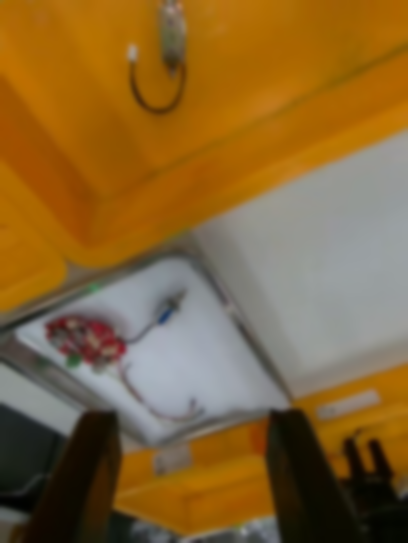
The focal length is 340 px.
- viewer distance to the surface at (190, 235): 318 millimeters
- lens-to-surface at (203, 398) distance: 496 millimeters
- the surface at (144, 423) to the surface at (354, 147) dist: 493 millimeters
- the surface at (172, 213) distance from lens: 223 millimeters
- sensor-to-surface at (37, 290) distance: 256 millimeters
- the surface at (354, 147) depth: 204 millimeters
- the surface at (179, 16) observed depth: 195 millimeters
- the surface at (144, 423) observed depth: 527 millimeters
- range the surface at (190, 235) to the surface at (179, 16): 171 millimeters
